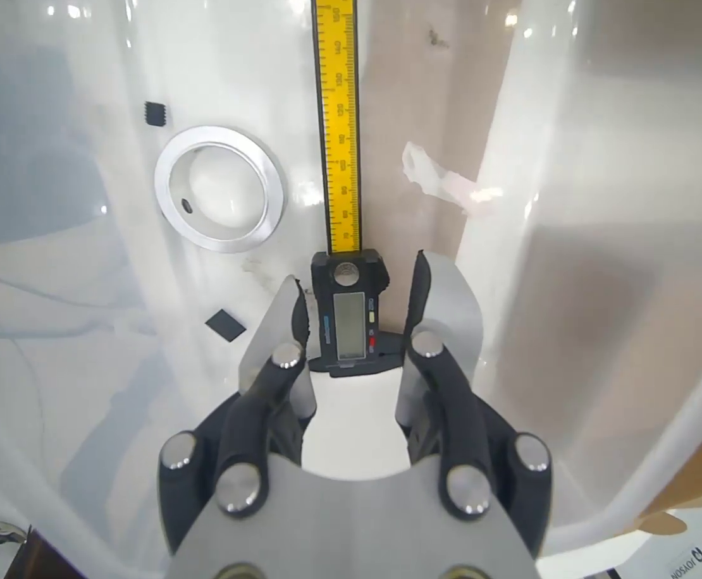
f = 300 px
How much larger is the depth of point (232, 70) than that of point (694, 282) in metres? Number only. 0.03
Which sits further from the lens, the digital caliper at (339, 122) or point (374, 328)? point (374, 328)
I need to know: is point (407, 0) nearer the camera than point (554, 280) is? Yes
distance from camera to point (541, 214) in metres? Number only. 0.14
